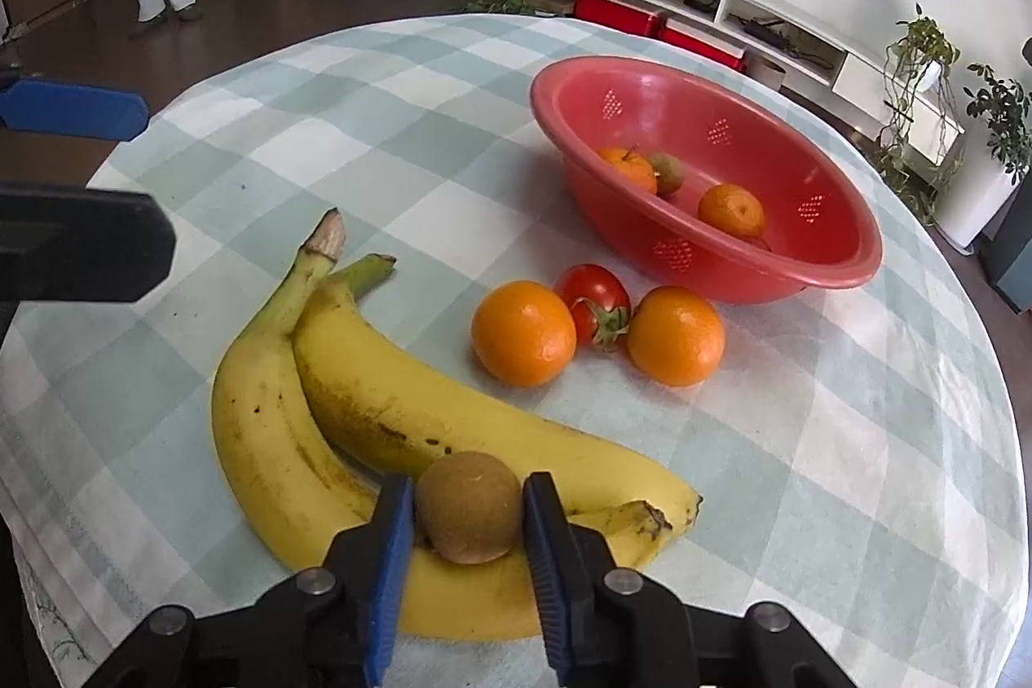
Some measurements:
Would swinging the camera right bring the cloth @ (x=851, y=452) closer to the middle of the image?
Yes.
If the robot grabbed at the view's centre and missed the cloth @ (x=851, y=452), on which side of the cloth @ (x=851, y=452) did that attempt land, right or left?
Left.
